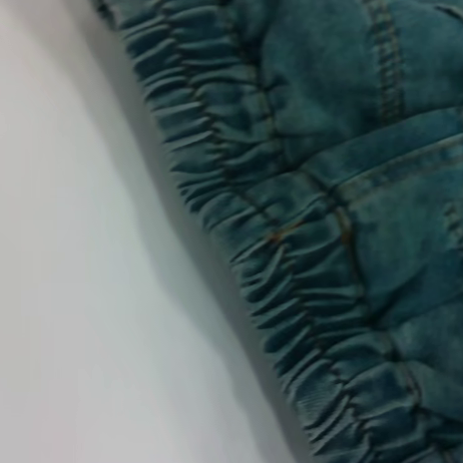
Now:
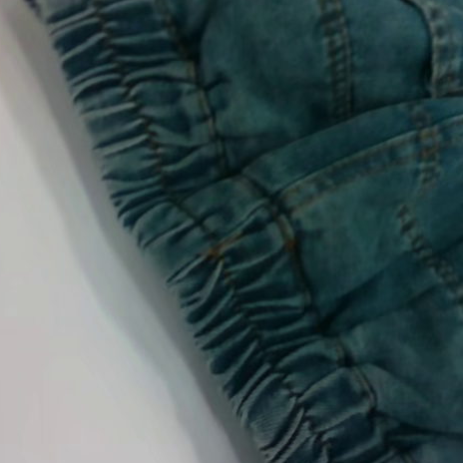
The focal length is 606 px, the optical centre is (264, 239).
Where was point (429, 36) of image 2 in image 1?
out of view
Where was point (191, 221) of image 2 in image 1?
[253, 208]
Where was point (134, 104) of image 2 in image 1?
[199, 103]
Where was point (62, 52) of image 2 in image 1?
[134, 55]
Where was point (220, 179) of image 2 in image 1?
[279, 173]
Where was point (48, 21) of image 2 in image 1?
[121, 27]
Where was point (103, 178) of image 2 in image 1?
[171, 170]
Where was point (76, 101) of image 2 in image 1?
[147, 100]
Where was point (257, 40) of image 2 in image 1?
[314, 46]
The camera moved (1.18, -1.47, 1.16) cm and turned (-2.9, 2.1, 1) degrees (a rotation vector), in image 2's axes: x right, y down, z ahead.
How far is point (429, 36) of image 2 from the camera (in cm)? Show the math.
Same point in image 1: out of view, so can't triangulate
Estimated depth: about 24.5 cm
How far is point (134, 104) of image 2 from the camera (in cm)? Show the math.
Same point in image 1: (199, 103)
Lens distortion: small
Corrected for the turn = (199, 103) rotated by (2.9, -2.1, -1) degrees = (173, 71)
Disparity in x = 173 - 134 = 39 px
Pixels from centre = 173 - 264 = -91 px
Depth = (focal length * move right - pixels from centre * move ahead) / disparity = (606 * 1.18 - (-91) * 1.16) / 39 = (715.08 - (-105.56)) / 39 = 820.64 / 39 = 21.0 cm
